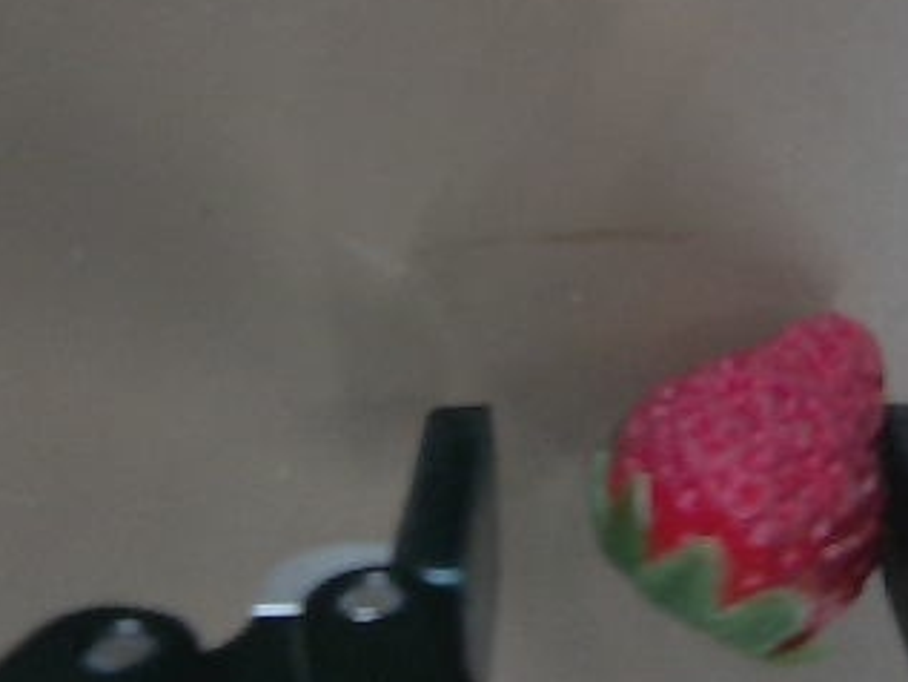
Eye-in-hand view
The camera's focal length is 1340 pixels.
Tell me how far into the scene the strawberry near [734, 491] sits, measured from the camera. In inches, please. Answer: 5.5 in
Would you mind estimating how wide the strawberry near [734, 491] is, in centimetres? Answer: 3.2 cm
